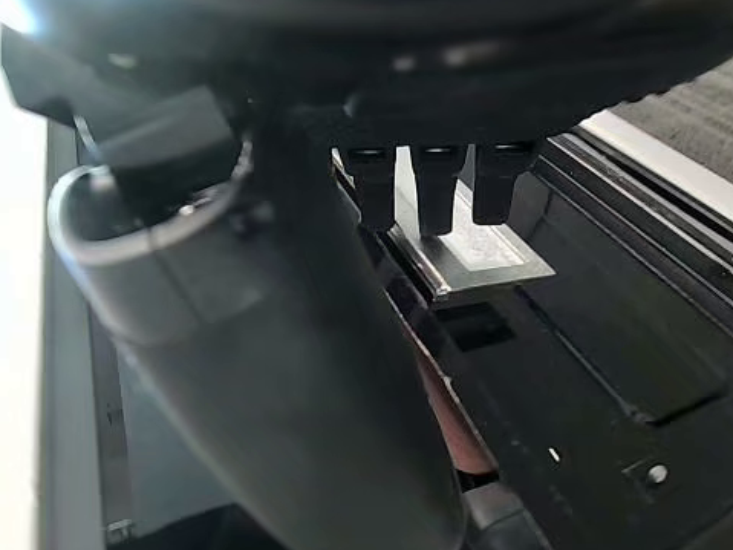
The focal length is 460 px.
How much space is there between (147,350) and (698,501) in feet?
0.548

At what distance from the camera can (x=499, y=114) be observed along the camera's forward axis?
0.068 m

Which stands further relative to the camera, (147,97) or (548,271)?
(548,271)

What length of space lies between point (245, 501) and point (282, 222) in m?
0.045

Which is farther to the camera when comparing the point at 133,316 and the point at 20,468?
the point at 20,468

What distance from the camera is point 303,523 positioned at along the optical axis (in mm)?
75

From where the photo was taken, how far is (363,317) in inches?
2.66

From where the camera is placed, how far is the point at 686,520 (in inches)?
5.23

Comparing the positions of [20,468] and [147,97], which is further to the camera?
[20,468]

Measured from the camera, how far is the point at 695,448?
154 millimetres

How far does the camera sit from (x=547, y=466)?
14.1 centimetres

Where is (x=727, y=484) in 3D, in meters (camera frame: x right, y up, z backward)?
(0.120, -0.070, -0.142)

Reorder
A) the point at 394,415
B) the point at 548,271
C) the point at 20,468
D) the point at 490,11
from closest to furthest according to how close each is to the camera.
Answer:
the point at 490,11
the point at 394,415
the point at 20,468
the point at 548,271

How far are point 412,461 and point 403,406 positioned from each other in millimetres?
10

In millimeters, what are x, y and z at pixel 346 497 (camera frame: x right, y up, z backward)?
(-3, -34, -71)

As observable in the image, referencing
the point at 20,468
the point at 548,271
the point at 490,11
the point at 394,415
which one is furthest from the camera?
the point at 548,271

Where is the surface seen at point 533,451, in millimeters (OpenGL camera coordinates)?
(54, -57, -144)

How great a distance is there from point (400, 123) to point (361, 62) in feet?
0.049

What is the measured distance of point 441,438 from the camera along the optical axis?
0.087m

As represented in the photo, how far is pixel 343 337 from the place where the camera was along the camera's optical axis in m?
0.065

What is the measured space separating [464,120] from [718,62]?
0.113ft

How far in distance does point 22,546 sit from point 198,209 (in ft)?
0.412

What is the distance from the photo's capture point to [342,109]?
65mm
